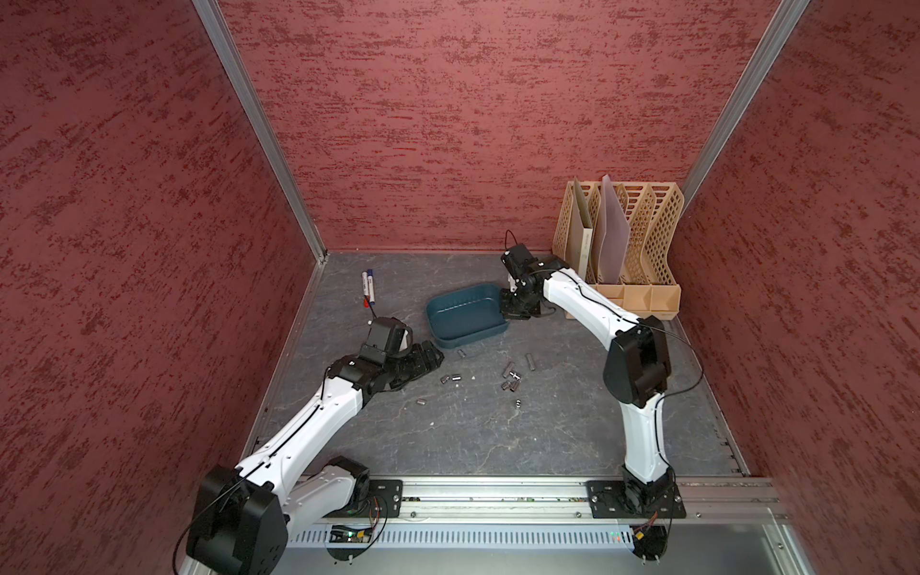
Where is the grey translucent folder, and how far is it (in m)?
(612, 244), 1.050 m
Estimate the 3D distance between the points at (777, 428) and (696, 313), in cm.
36.0
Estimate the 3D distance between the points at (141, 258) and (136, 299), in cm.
7.1
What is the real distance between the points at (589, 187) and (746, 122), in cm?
39.0
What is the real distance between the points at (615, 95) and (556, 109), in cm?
14.4
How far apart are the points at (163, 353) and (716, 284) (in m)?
1.285
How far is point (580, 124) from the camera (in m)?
0.910
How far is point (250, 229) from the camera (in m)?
0.884
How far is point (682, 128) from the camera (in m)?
0.925
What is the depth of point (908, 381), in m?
0.538
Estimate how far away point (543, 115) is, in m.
0.892
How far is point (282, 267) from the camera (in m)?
1.028
